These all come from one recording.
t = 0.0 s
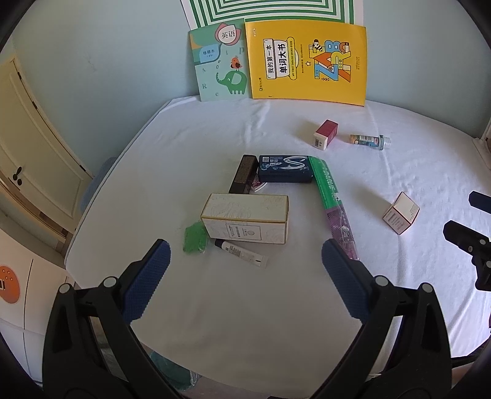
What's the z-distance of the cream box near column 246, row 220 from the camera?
22.7 cm.

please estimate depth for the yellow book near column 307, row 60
38.3 cm.

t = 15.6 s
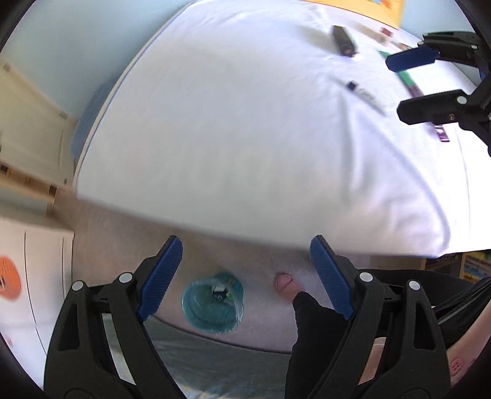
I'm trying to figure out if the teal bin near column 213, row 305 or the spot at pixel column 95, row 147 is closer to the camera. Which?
The spot at pixel column 95, row 147.

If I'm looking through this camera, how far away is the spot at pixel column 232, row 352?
66.2 cm.

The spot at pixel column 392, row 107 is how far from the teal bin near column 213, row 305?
90.2 cm.

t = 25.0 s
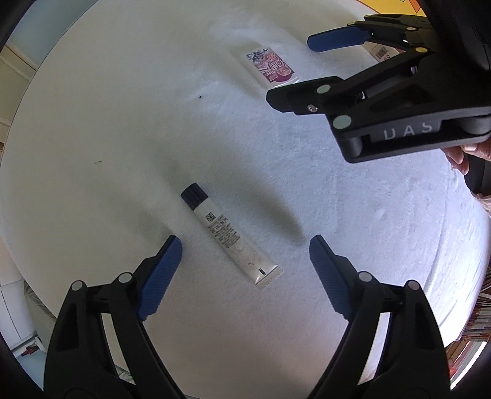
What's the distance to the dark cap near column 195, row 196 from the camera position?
11.1 cm.

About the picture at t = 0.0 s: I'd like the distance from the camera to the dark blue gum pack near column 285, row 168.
29.9 cm.

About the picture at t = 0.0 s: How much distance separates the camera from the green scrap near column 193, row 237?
26.9 cm.

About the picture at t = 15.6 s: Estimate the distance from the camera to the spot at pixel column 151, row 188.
19.9 cm.

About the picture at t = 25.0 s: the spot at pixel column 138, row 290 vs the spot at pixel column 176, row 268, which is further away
The spot at pixel column 176, row 268.

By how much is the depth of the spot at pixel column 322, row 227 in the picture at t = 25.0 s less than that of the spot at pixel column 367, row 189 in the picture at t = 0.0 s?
15.7 cm.

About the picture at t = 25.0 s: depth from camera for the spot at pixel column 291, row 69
12.6 cm.

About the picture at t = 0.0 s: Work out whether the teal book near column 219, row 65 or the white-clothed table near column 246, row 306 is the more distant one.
The teal book.

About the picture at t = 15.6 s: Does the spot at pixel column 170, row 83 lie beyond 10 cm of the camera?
Yep.

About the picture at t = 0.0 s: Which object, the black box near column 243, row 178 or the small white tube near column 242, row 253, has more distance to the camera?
The black box.

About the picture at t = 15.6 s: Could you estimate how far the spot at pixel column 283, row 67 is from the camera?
22.3 cm.

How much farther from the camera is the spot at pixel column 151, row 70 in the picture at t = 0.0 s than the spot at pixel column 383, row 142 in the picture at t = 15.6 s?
33.4 cm.

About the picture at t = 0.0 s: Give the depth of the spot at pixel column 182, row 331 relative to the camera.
20.4 cm.

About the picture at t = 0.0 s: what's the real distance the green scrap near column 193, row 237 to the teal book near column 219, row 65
47.4 cm.

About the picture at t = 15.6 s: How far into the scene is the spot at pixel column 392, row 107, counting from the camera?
19.5 cm.

